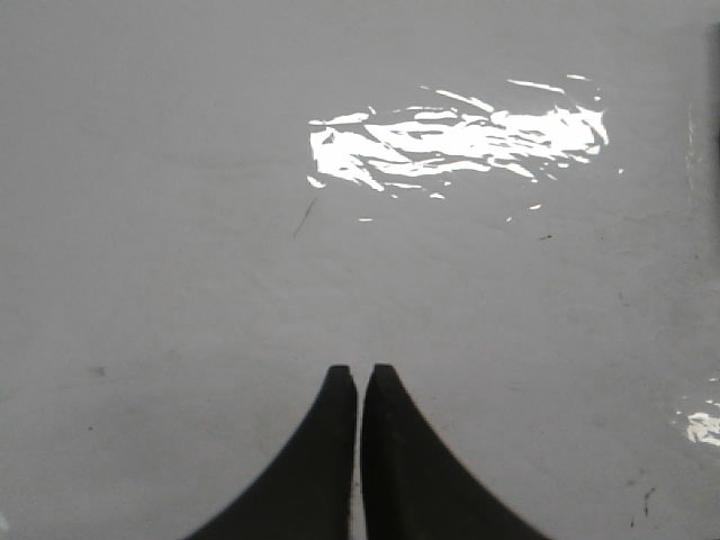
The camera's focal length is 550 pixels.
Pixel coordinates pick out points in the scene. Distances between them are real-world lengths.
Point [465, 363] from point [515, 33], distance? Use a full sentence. Between point [465, 363] and point [515, 33], the distance is 5.7 in.
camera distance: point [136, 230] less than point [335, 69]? yep
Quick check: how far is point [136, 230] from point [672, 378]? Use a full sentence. From point [136, 230] to point [672, 378] it is 7.5 in.
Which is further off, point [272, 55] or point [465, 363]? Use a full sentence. Looking at point [272, 55] and point [465, 363], the one further back is point [272, 55].
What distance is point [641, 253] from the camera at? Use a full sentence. Measured from the camera, point [641, 253] is 8.3 in away.
